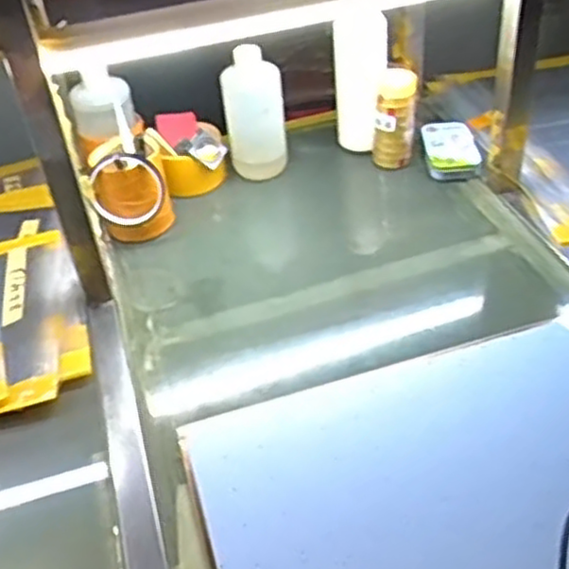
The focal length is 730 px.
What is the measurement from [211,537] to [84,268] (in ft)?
1.04

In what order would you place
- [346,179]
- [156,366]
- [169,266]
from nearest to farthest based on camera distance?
[156,366] < [169,266] < [346,179]

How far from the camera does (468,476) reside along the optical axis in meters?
0.61

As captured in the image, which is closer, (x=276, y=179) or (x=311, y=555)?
(x=311, y=555)

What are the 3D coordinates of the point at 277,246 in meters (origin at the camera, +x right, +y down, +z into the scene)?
(-0.011, -0.056, 1.029)

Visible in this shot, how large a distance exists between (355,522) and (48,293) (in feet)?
1.37

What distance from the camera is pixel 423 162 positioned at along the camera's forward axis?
3.078ft

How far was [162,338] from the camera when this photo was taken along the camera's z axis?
2.504ft

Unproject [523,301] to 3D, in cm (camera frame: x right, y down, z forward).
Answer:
(25.5, 1.7, 78.7)

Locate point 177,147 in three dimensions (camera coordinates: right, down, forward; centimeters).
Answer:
(-13.5, -17.3, 90.8)

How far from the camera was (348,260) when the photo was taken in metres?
1.07

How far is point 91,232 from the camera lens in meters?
0.73

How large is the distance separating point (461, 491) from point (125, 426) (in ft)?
0.98

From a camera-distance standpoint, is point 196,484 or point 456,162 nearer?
point 196,484

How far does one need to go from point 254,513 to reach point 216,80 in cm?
52.4

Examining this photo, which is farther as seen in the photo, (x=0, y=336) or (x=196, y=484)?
(x=0, y=336)

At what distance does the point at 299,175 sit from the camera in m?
0.98

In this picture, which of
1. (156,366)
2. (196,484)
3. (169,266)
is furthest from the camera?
(169,266)

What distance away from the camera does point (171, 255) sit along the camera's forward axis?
897 mm

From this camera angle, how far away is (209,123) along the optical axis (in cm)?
92.3

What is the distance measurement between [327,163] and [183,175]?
201 mm

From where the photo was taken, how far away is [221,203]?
0.98 metres

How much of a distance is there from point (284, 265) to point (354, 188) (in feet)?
0.49
